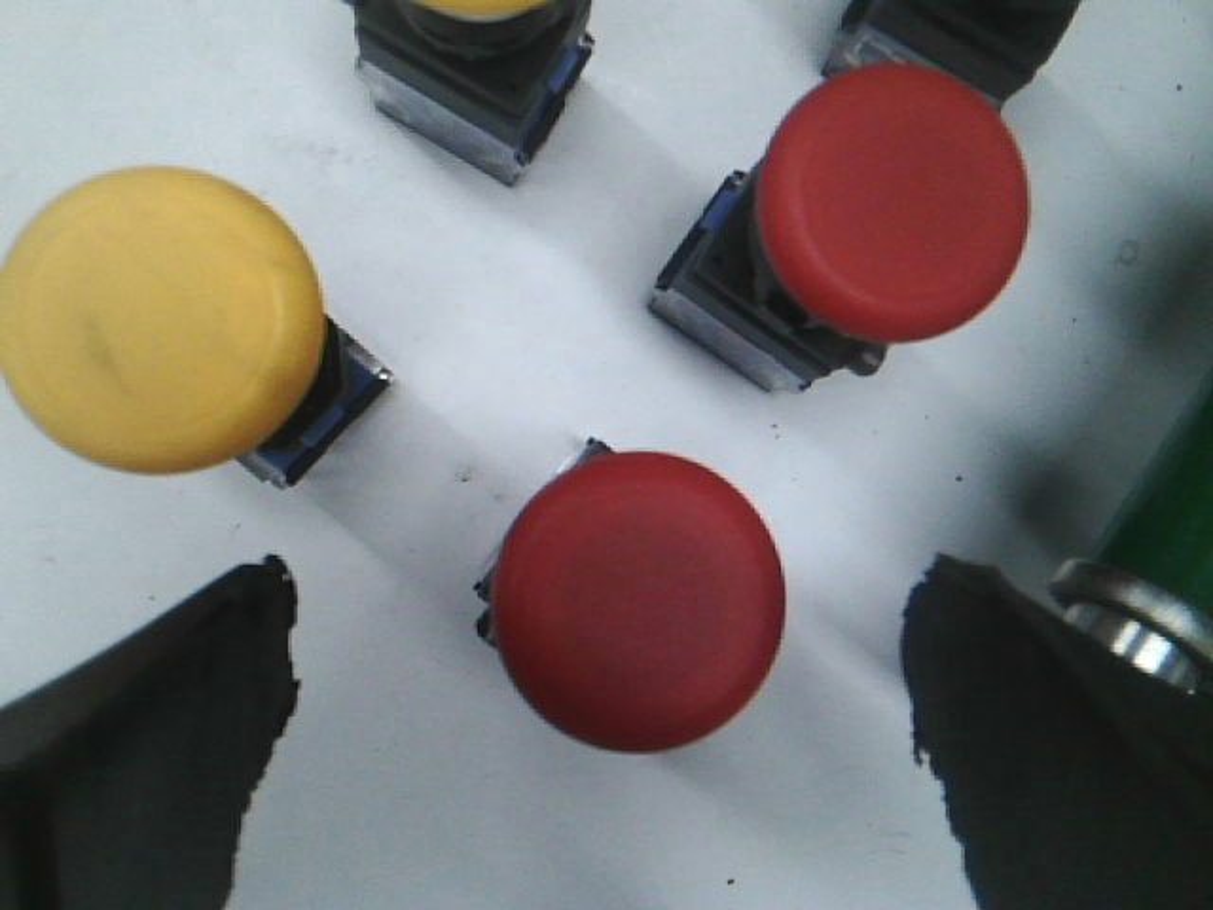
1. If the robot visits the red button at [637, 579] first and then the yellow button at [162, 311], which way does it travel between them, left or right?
left
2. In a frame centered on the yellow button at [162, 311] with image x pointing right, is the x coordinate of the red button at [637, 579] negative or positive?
positive
